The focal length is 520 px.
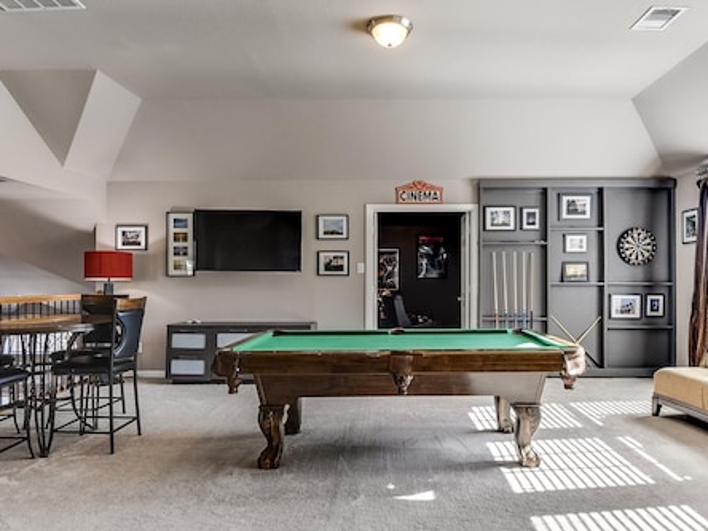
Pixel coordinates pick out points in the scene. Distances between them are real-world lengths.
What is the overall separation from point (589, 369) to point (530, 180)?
2.40 meters

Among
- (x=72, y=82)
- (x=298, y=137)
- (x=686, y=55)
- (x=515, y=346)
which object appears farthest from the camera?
(x=298, y=137)

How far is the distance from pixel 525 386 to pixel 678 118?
3.73 metres

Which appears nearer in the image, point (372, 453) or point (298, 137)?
point (372, 453)

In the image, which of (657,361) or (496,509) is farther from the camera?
(657,361)

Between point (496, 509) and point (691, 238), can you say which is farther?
point (691, 238)

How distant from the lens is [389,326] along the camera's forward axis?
29.0 ft

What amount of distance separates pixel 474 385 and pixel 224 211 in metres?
4.18

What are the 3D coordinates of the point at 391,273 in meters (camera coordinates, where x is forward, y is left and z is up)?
(9.14, -0.69, -0.15)

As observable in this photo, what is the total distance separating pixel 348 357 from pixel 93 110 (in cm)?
401

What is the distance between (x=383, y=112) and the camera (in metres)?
5.65

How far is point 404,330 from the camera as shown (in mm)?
4048

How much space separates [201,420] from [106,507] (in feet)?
5.57

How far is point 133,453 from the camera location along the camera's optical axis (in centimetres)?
361

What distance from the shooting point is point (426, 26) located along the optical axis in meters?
3.84

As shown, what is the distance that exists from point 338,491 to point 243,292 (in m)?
3.98

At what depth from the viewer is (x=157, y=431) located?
4.13 metres

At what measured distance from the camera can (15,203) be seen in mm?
6447

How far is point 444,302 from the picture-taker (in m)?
9.04

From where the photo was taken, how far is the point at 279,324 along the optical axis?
6183 millimetres

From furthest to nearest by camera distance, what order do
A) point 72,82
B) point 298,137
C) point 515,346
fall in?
point 298,137 > point 72,82 > point 515,346

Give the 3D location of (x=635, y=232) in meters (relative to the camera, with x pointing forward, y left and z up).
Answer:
(6.13, -3.48, 0.41)

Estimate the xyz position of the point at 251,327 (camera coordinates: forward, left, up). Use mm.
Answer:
(5943, 1147, -709)
